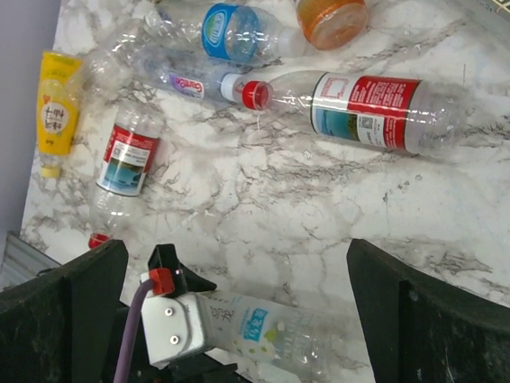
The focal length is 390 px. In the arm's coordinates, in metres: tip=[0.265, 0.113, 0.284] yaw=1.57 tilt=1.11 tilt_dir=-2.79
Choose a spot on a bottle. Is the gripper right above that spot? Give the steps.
Bottle: pixel (332, 14)
Going straight down, the gripper lands at: (409, 244)
Error right in the picture ~ -0.040 m
Error up in the picture ~ 0.215 m
Picture right, in the arm's axes = (cos(yaw), sin(yaw)) = (cos(1.57), sin(1.57)) = (0.001, 1.000)
Picture up, in the arm's axes = (-sin(yaw), cos(yaw)) = (-1.000, 0.001)
Move = error right * picture right + error up * picture up = -0.040 * (0.001, 1.000) + 0.215 * (-1.000, 0.001) = (-0.215, -0.040) m
New position = tip + move = (0.265, 0.113) + (-0.215, -0.040) = (0.050, 0.073) m
Distance to move = sqrt((-0.215)**2 + (-0.040)**2) = 0.219 m
Lined up (within 0.02 m)? 0.219 >= 0.02, so no
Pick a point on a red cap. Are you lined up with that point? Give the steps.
Red cap: pixel (256, 92)
Going straight down, the gripper lands at: (409, 244)
Error right in the picture ~ -0.139 m
Error up in the picture ~ 0.168 m
Picture right, in the arm's axes = (cos(yaw), sin(yaw)) = (cos(1.57), sin(1.57)) = (0.001, 1.000)
Picture up, in the arm's axes = (-sin(yaw), cos(yaw)) = (-1.000, 0.001)
Move = error right * picture right + error up * picture up = -0.139 * (0.001, 1.000) + 0.168 * (-1.000, 0.001) = (-0.168, -0.139) m
New position = tip + move = (0.265, 0.113) + (-0.168, -0.139) = (0.097, -0.026) m
Distance to move = sqrt((-0.168)**2 + (-0.139)**2) = 0.218 m
Lined up (within 0.02 m)? 0.218 >= 0.02, so no
